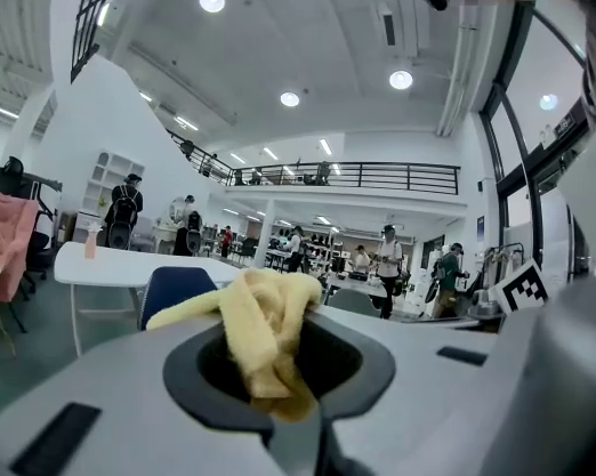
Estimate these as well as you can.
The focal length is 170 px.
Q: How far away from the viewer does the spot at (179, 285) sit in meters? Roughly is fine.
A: 0.7 meters
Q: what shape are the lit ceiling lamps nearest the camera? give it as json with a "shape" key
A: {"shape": "round"}
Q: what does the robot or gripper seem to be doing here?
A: picking up a yellow cloth
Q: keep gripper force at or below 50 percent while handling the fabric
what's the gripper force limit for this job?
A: 50 percent
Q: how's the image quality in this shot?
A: it's a bright but slightly soft wide-angle image with strong fisheye distortion.
